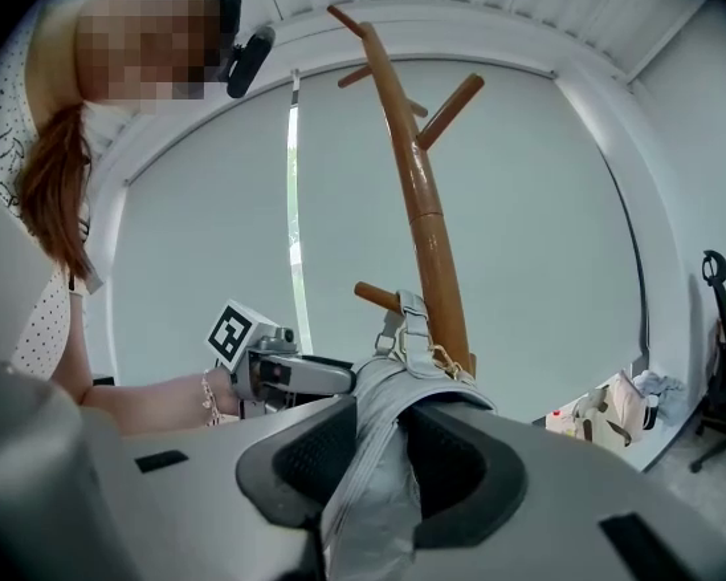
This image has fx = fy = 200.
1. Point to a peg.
(x=376, y=297)
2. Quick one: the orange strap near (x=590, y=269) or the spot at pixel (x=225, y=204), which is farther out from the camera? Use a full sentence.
The camera can't see the orange strap from here.
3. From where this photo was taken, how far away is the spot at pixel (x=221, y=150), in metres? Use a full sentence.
The spot at pixel (x=221, y=150) appears at a camera distance of 0.851 metres.
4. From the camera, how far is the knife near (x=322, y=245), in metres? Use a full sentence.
I can't see the knife here.
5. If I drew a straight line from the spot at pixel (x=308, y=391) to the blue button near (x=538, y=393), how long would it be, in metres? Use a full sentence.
This photo doesn't show any blue button.
